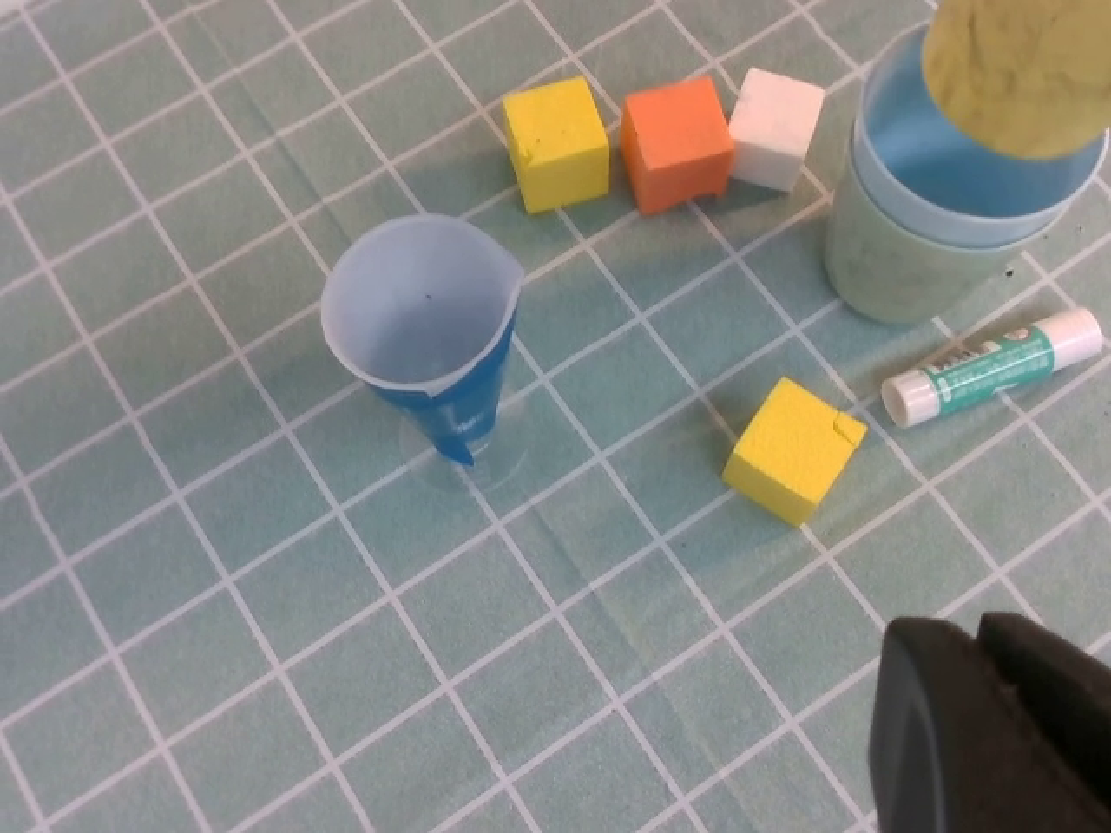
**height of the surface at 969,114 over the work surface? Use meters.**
0.144m

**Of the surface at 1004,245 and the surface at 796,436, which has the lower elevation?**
The surface at 796,436

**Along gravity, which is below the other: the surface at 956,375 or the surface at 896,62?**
The surface at 956,375

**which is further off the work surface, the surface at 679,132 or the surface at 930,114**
The surface at 930,114

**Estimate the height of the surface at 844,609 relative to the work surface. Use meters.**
0.000m

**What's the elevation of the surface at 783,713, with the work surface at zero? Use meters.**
0.000m

